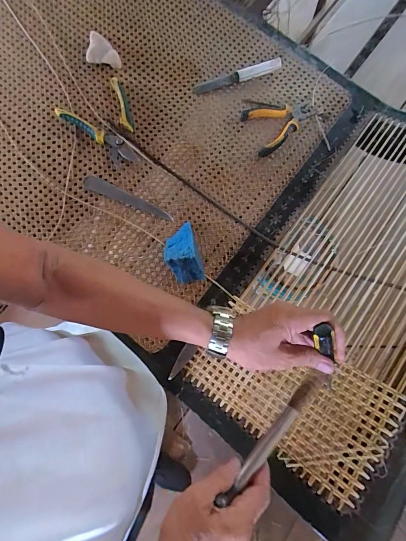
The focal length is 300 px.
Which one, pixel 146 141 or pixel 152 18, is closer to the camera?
pixel 146 141

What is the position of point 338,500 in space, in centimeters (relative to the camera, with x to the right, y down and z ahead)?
(17.2, 29.2, 38.2)

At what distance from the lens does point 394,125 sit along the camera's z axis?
0.645 metres

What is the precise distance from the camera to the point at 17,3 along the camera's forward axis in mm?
690

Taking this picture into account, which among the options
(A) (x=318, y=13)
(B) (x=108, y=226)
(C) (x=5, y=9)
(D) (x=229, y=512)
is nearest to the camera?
(D) (x=229, y=512)

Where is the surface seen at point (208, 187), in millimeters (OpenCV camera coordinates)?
(10, -165, 601)

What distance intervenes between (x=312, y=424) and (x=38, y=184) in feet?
2.056

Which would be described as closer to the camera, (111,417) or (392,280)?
(111,417)

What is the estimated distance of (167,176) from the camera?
1.962 ft

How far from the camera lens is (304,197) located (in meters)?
0.608

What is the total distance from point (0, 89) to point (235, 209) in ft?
1.757

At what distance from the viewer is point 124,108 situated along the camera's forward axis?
61.6 cm

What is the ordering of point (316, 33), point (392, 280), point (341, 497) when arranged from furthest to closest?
point (316, 33), point (392, 280), point (341, 497)

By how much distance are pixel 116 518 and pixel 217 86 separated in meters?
0.735

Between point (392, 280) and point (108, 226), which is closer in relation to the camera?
point (392, 280)

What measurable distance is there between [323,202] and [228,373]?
1.250ft

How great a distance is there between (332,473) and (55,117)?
30.00 inches

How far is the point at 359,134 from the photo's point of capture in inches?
25.69

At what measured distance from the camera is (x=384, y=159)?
636mm

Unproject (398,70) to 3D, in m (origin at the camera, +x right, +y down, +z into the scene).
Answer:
(1.036, -1.058, 1.594)

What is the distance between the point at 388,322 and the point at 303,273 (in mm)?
154

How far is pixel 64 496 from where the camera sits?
9.13 inches

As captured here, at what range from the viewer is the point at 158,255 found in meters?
0.564
